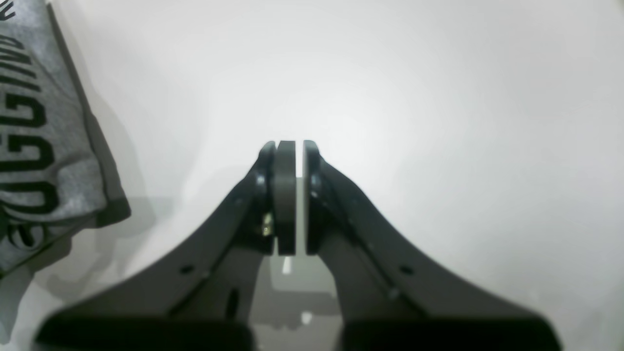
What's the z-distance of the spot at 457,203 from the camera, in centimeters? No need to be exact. 15 cm
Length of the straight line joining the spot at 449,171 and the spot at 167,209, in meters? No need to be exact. 0.17 m
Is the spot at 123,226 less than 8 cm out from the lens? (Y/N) N
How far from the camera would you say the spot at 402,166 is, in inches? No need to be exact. 6 in
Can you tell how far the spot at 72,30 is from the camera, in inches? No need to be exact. 7 in
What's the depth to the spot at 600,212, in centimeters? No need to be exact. 15 cm
